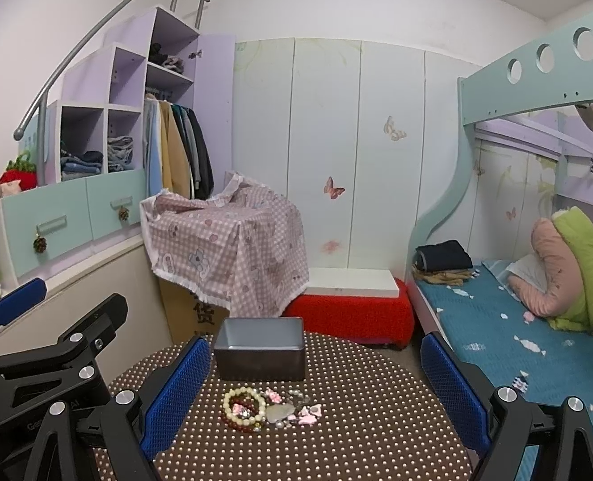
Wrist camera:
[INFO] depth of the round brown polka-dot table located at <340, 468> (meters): 0.243
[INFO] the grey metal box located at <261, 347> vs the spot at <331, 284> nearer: grey metal box located at <261, 347>
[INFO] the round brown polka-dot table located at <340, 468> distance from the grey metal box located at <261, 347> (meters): 0.210
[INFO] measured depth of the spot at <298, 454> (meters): 0.269
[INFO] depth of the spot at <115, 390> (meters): 0.343
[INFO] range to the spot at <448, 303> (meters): 1.168
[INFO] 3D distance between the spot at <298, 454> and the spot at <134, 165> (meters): 1.312
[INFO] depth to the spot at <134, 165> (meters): 1.122
